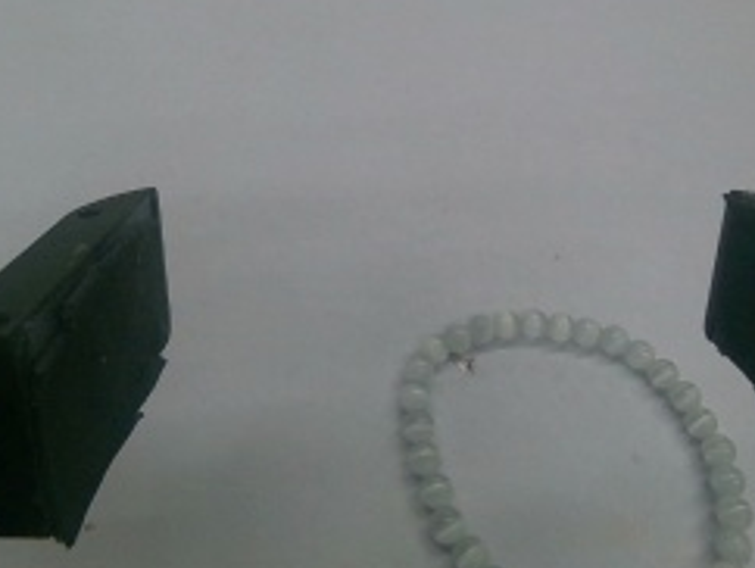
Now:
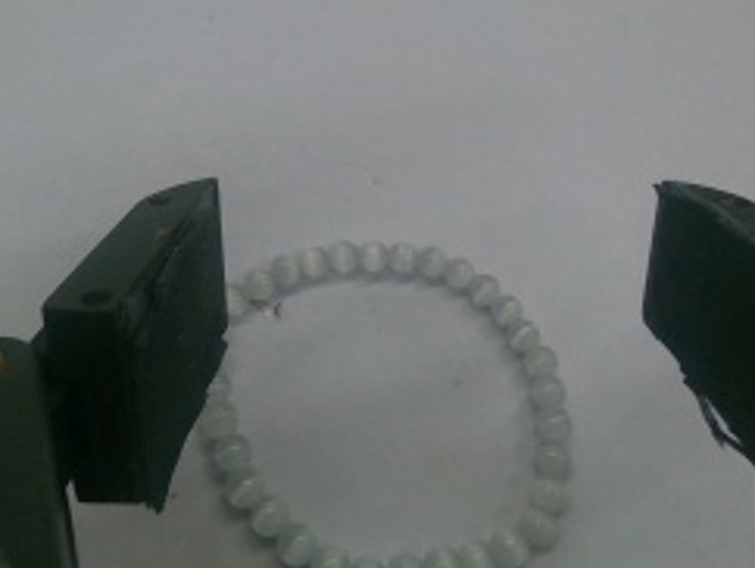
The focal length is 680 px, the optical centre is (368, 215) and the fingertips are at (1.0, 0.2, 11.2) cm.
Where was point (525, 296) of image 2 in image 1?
[703, 385]
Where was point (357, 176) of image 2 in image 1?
[540, 251]
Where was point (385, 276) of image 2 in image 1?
[569, 347]
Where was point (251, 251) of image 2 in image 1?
[447, 307]
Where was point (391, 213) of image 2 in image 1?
[575, 290]
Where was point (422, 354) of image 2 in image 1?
[604, 426]
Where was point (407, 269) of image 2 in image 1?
[590, 344]
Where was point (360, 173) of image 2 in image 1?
[543, 248]
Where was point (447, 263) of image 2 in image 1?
[629, 343]
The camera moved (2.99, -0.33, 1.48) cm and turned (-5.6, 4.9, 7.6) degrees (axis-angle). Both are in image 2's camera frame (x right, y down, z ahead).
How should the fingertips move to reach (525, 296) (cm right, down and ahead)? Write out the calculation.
Same point in image 1: (703, 385)
Lens distortion: small
Without the rotation = (703, 385) rotated by (5.6, -4.9, -7.6) degrees = (643, 272)
Disparity in x = 643 - 525 = 118 px
Pixels from centre = 643 - 368 = 275 px
Depth = (focal length * move right - pixels from centre * move ahead) / disparity = (680 * 2.99 - 275 * 1.48) / 118 = (2033.2 - 407) / 118 = 1626.2 / 118 = 13.8 cm
Right of the camera = (x - centre x) * depth / focal length = (525 - 368) * 13.8 / 680 = 3.2 cm
Down from the camera = (y - centre y) * depth / focal length = (296 - 215) * 13.8 / 680 = 1.6 cm
Offset = (right, down, depth) - fingertips = (3.2, 1.6, 13.8) - (1.0, 0.2, 11.2) = (2.2, 1.4, 2.6) cm
Between the fingers? no
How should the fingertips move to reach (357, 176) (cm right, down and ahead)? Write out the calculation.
Same point in image 1: (540, 251)
Lens distortion: small
Without the rotation = (540, 251) rotated by (5.6, -4.9, -7.6) degrees = (478, 166)
Disparity in x = 478 - 357 = 121 px
Pixels from centre = 478 - 368 = 110 px
Depth = (focal length * move right - pixels from centre * move ahead) / disparity = (680 * 2.99 - 110 * 1.48) / 121 = (2033.2 - 162.8) / 121 = 1870.4 / 121 = 15.5 cm
Right of the camera = (x - centre x) * depth / focal length = (357 - 368) * 15.5 / 680 = -0.3 cm
Down from the camera = (y - centre y) * depth / focal length = (176 - 215) * 15.5 / 680 = -0.9 cm
Offset = (right, down, depth) - fingertips = (-0.3, -0.9, 15.5) - (1.0, 0.2, 11.2) = (-1.3, -1.1, 4.3) cm
Between the fingers? no
